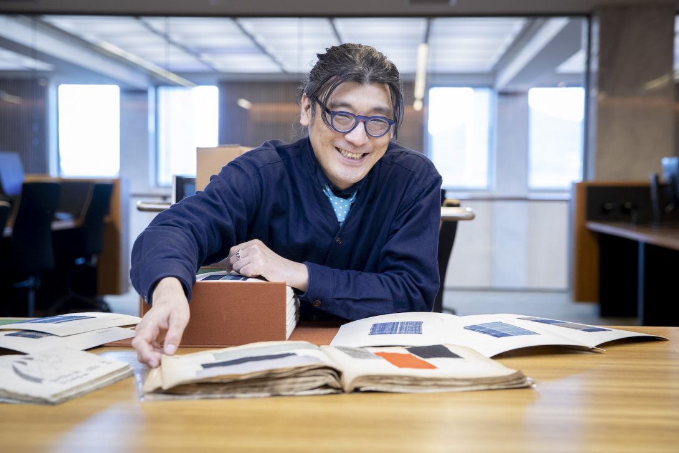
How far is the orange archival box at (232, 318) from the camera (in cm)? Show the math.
Opposite edges: (189, 311), (297, 311)
Real span: about 16.9 cm
Apparent span = 297 - 189 = 108 px
Focal length: about 650 px
Depth = focal length * real span / apparent span = 650 * 16.9 / 108 = 101.7 cm
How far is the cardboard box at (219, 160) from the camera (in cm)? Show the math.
Opposite edges: (196, 190), (248, 146)
Real span: about 19.1 cm
Apparent span = sqrt((248 - 196)^2 + (190 - 146)^2) = 68 px
Depth = focal length * real span / apparent span = 650 * 19.1 / 68 = 182.6 cm
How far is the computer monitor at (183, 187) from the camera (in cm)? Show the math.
Opposite edges: (177, 175), (177, 202)
Real span: about 10.1 cm
Apparent span = 202 - 175 = 27 px
Depth = focal length * real span / apparent span = 650 * 10.1 / 27 = 243.1 cm
